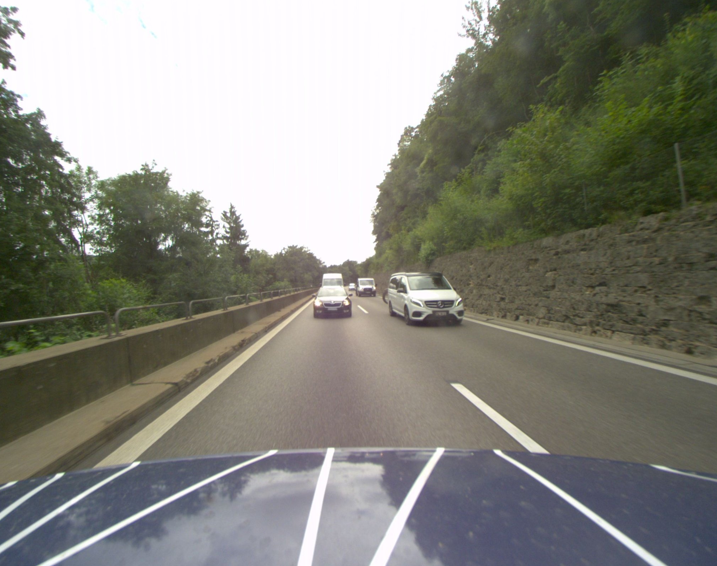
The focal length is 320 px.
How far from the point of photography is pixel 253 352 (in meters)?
7.95

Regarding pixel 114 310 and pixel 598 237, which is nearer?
pixel 598 237

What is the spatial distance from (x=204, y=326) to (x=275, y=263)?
143 feet

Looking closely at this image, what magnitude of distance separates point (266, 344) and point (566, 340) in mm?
7874

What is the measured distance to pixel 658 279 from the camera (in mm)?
7181

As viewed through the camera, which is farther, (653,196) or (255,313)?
(255,313)

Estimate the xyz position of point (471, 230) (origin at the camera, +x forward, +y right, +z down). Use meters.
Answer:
(18.09, 5.96, -2.81)

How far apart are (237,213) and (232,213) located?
7516 mm

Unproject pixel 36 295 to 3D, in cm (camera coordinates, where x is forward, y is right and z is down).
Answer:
(929, -1011, 41)

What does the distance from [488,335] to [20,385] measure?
993 centimetres

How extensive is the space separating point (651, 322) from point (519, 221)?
722cm

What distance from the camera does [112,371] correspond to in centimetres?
414

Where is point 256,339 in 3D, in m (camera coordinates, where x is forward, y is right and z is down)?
(9.37, -3.07, 1.68)

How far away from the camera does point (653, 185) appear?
847 centimetres

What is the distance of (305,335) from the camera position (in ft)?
34.5

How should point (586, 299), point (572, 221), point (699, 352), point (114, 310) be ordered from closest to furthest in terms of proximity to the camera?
point (699, 352) → point (586, 299) → point (572, 221) → point (114, 310)

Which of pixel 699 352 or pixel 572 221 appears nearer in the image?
pixel 699 352

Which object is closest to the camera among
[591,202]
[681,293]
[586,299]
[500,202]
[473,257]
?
[681,293]

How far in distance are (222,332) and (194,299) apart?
1620cm

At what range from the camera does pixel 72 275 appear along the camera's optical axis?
967 cm

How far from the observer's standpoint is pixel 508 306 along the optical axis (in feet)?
40.4

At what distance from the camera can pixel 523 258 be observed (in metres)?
12.3

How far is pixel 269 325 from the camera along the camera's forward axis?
12.1 m
